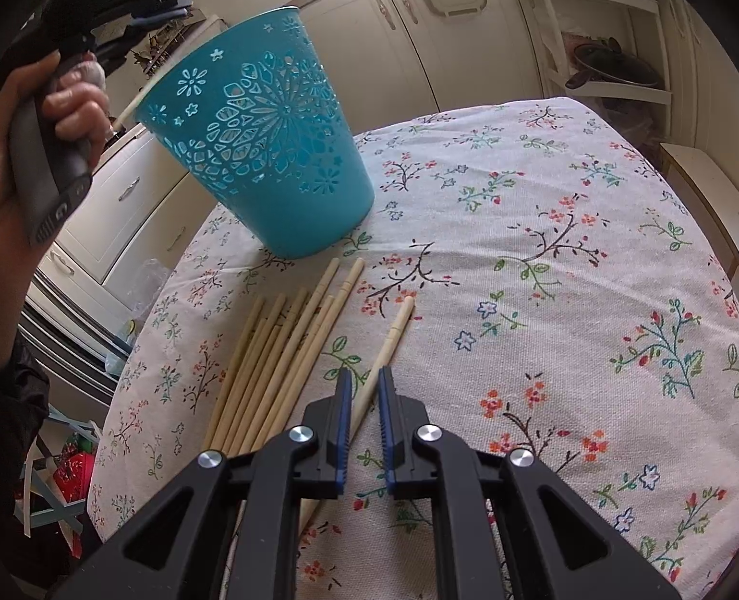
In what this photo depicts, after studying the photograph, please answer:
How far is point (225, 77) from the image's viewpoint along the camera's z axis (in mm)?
101

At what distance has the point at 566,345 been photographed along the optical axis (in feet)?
0.328

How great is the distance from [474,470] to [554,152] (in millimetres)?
218

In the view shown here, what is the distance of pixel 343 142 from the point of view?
0.171 metres

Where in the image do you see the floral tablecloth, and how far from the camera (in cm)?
[559, 296], 11.3 cm

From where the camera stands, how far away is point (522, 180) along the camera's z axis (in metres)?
0.166

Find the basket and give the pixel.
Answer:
[271, 143]

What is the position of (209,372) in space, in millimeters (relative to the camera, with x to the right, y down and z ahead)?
(-111, 50, 179)

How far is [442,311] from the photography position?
0.137 m

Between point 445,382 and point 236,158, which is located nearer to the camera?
point 445,382

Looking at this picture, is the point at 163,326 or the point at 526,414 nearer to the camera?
the point at 526,414

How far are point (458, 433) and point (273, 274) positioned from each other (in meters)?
0.170

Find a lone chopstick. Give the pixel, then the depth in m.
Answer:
(395, 330), 0.138 m

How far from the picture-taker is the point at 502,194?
166 mm

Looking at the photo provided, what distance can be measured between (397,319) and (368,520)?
0.092m

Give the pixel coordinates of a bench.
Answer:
(703, 186)

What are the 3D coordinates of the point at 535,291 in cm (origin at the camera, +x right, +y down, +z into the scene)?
(7.6, -0.4, 12.1)

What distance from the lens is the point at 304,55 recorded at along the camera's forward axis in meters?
0.121

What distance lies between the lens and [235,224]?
304 millimetres

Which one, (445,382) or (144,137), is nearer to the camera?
(445,382)

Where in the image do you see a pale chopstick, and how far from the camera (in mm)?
[308,330], 167 mm

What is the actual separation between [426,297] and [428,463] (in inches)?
3.46
